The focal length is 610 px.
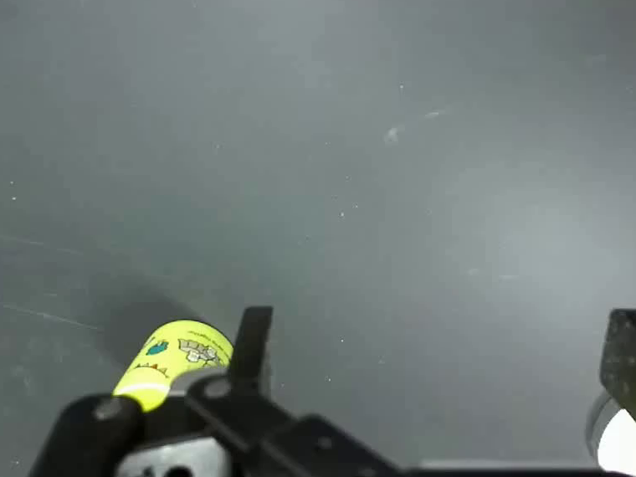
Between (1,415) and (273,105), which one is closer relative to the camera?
(273,105)

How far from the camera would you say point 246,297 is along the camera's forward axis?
516mm

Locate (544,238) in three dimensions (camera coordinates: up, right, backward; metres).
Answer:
(0.000, 0.176, -0.474)

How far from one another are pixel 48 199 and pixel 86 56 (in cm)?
12.1

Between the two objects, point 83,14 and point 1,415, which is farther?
point 1,415

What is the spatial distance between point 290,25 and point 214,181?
0.425ft

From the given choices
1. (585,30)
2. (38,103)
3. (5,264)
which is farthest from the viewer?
(5,264)

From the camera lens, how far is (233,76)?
449mm

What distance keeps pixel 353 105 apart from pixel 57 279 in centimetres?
29.1

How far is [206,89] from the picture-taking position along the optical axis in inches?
17.90

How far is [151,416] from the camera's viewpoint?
11.5 centimetres

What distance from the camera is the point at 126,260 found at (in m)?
0.513

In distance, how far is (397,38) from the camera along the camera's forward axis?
430 mm

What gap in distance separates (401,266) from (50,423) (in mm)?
370

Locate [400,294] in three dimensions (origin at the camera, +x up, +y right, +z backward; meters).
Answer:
(-0.047, 0.068, -0.503)

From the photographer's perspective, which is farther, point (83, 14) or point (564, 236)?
point (564, 236)

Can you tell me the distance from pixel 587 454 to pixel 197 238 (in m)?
0.396

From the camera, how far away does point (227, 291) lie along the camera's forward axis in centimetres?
51.5

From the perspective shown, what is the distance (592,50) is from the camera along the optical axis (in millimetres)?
422

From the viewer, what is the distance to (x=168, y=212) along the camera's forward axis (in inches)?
19.41

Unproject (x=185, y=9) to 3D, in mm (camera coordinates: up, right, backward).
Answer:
(159, -92, -435)

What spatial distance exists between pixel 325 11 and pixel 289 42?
0.032m

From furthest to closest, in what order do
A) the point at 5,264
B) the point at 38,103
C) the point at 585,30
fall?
the point at 5,264
the point at 38,103
the point at 585,30
